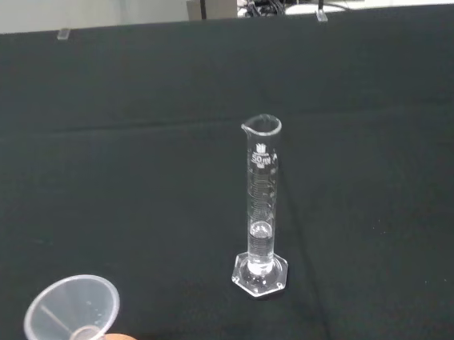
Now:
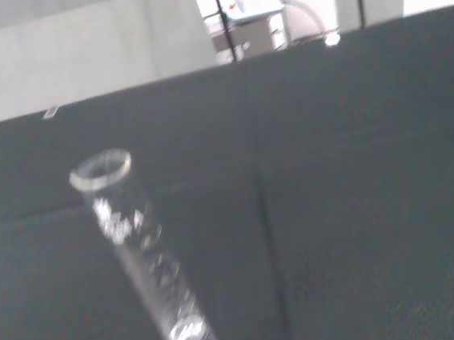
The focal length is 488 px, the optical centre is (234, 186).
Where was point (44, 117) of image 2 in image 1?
[58, 38]
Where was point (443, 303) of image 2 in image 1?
[403, 230]
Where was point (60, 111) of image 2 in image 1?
[72, 35]
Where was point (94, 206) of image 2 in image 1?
[253, 146]
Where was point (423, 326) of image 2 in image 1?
[390, 242]
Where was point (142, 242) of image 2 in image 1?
[270, 170]
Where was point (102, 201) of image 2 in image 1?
[262, 144]
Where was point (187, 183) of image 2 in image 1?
[212, 124]
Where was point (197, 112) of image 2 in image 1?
[210, 62]
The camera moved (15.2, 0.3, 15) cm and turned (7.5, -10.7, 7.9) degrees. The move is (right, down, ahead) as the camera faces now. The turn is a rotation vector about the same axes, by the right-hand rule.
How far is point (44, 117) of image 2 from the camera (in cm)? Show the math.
Same point in image 1: (58, 38)
Lens distortion: small
Corrected for the turn = (58, 38) rotated by (-7.5, 10.7, -7.9) degrees = (146, 128)
Disparity in x = 146 - 44 = 102 px
Pixels from centre = 146 - 234 = -88 px
Depth = (focal length * move right - pixels from centre * move ahead) / disparity = (488 * 15.2 - (-88) * 15) / 102 = (7417.6 - (-1320)) / 102 = 8737.6 / 102 = 85.7 cm
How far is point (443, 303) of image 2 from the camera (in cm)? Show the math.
Same point in image 1: (403, 230)
Lens distortion: small
Corrected for the turn = (403, 230) rotated by (-7.5, 10.7, -7.9) degrees = (528, 269)
Disparity in x = 528 - 443 = 85 px
Pixels from centre = 528 - 234 = 294 px
Depth = (focal length * move right - pixels from centre * move ahead) / disparity = (488 * 15.2 - 294 * 15) / 85 = (7417.6 - 4410) / 85 = 3007.6 / 85 = 35.4 cm
